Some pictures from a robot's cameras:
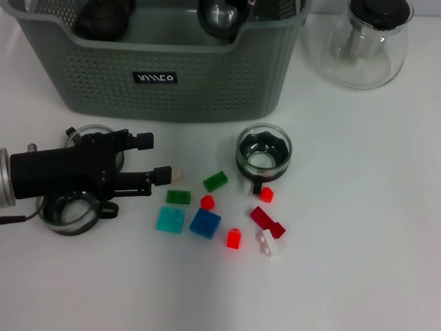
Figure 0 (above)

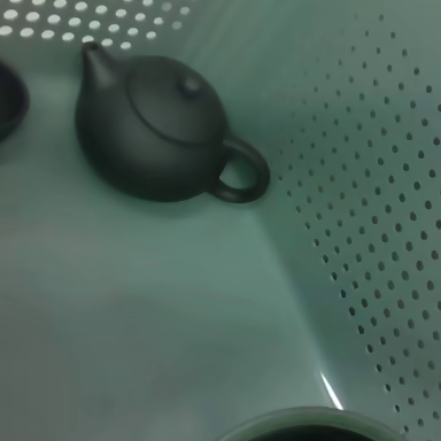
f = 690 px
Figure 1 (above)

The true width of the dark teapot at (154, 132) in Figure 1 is 90mm.
